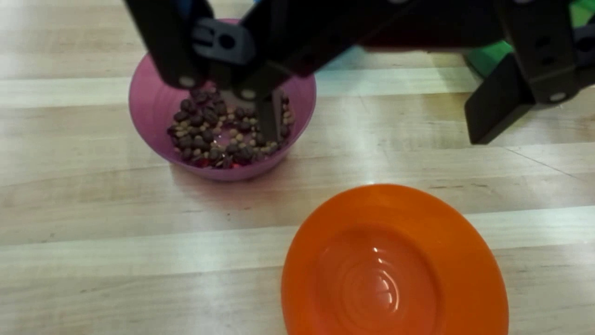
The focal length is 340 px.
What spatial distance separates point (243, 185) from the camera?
29.6 centimetres

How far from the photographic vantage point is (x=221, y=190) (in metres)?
0.293

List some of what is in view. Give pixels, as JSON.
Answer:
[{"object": "empty orange bowl", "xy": [371, 278]}, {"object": "purple bowl", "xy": [152, 111]}]
